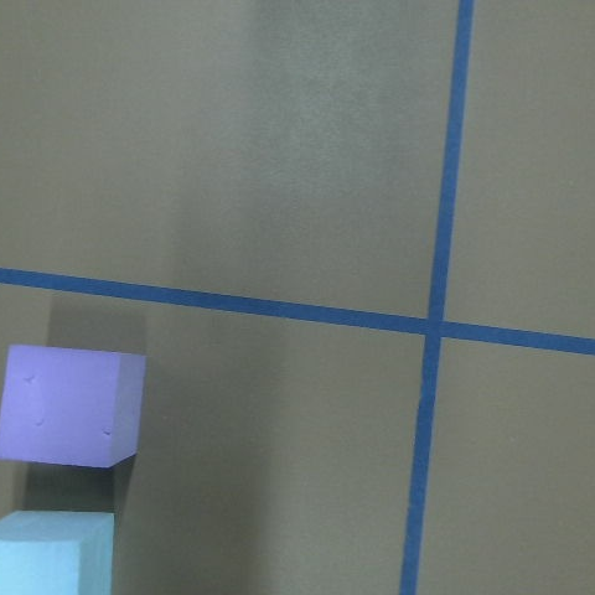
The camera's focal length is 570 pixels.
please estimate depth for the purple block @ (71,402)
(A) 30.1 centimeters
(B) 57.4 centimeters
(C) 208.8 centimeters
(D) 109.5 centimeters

A

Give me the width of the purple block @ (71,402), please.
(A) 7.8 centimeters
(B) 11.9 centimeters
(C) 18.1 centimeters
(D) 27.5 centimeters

A

